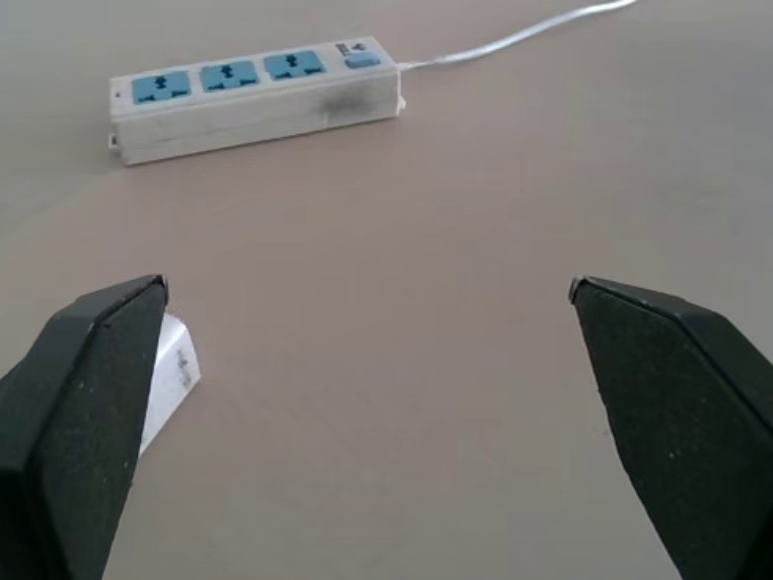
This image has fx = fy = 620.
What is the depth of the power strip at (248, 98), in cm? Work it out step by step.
True size ≈ 17.0 cm
Opposite edges: (112, 123), (399, 71)
Size in the image = √((399 - 112)² + (123 - 71)²) = 292 px
Distance = focal length × true size / size in the image = 620 × 17.0 / 292 = 36.1 cm
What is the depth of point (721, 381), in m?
0.07
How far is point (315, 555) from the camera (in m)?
0.20
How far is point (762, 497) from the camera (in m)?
0.06
